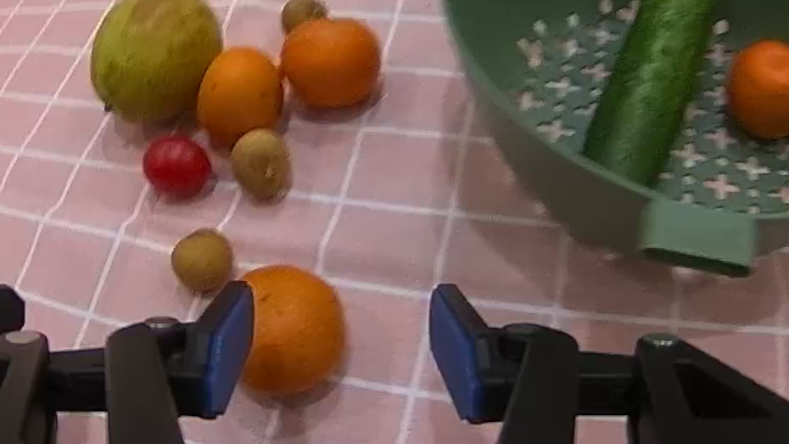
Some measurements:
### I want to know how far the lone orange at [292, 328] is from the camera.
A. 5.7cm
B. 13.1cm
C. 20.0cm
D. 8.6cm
C. 20.0cm

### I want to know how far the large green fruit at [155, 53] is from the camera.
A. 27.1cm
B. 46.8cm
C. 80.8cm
A. 27.1cm

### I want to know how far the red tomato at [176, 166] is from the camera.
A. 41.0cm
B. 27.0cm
B. 27.0cm

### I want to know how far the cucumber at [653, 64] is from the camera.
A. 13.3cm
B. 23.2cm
B. 23.2cm

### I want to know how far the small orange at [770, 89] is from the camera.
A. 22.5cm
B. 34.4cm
A. 22.5cm

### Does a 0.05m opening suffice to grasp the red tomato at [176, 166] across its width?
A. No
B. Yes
B. Yes

